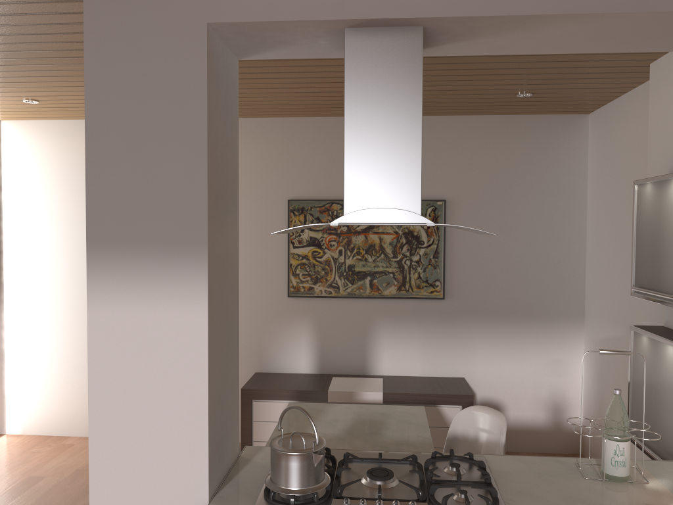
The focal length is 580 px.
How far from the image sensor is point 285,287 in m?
4.81

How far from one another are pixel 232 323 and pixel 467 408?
161cm

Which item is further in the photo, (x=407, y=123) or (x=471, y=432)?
(x=471, y=432)

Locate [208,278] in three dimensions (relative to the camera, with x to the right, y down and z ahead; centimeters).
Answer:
(-41, 8, 186)

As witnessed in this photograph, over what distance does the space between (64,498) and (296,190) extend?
2.75 m

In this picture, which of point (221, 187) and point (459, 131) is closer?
point (221, 187)

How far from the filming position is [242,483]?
6.64 feet

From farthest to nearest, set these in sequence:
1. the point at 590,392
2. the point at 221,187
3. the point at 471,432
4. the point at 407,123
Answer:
the point at 590,392 > the point at 471,432 > the point at 221,187 > the point at 407,123

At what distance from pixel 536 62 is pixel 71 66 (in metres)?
2.58

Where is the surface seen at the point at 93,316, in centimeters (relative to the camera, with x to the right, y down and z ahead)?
(-79, 21, 189)

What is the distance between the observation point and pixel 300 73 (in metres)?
3.43

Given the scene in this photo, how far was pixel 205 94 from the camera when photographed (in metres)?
1.83

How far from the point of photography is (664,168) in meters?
3.02

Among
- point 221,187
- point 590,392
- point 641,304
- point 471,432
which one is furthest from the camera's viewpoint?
point 590,392

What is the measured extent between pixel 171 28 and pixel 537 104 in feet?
10.2

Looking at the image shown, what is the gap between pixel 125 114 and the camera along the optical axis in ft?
6.08

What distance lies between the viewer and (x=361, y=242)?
4729 mm

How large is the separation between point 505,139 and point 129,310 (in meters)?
3.57

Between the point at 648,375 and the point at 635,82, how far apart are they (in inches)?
72.3

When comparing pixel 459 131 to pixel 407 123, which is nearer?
pixel 407 123

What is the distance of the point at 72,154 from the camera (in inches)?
193

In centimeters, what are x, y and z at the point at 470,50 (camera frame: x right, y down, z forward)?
(48, -72, 209)

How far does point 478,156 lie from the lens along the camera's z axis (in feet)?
15.2
